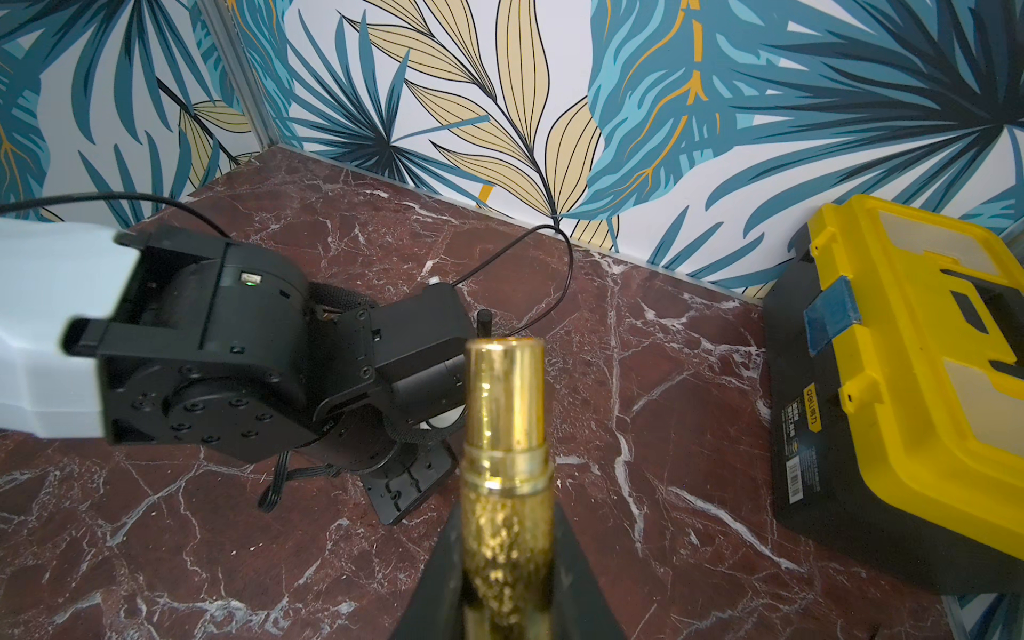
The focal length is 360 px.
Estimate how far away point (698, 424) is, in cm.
43.2
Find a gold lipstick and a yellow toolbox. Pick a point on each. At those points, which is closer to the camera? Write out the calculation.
Gold lipstick: pixel (505, 399), depth ~ 7.1 cm
Yellow toolbox: pixel (897, 355), depth ~ 29.0 cm
Comparison: 7.1 < 29.0
Closer to the camera: gold lipstick
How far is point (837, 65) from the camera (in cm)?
39.4
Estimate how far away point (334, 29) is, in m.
0.590
